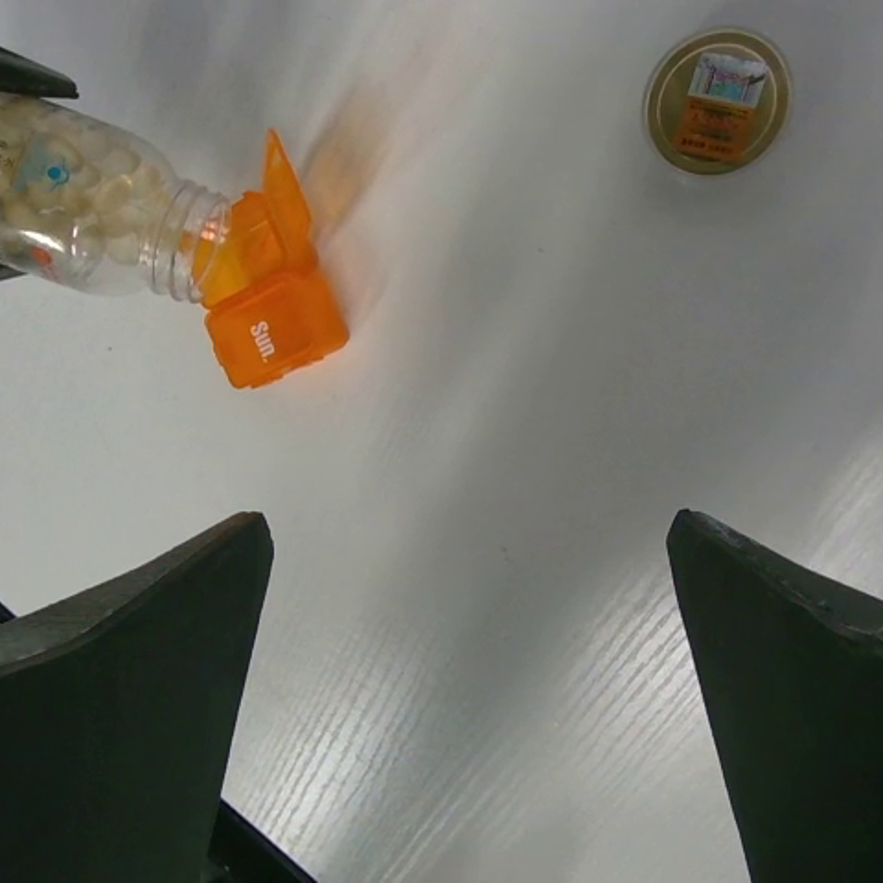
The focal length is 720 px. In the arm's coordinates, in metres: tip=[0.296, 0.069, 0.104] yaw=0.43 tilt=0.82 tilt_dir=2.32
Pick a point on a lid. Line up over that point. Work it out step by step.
Lid: pixel (716, 96)
Going straight down, the gripper lands at: (563, 462)
Error right in the picture: about 0.045 m
Error up in the picture: about 0.104 m
Picture right, in the arm's axes = (cos(yaw), sin(yaw)) = (cos(0.43), sin(0.43)) = (0.909, 0.417)
Picture up, in the arm's axes = (-sin(yaw), cos(yaw)) = (-0.417, 0.909)
Move = error right * picture right + error up * picture up = 0.045 * (0.909, 0.417) + 0.104 * (-0.417, 0.909) = (-0.002, 0.113) m
New position = tip + move = (0.296, 0.069) + (-0.002, 0.113) = (0.294, 0.182) m
Length of the move = sqrt((-0.002)^2 + 0.113^2) = 0.113 m
Lined up already (within 0.02 m)? 0.113 >= 0.02, so no
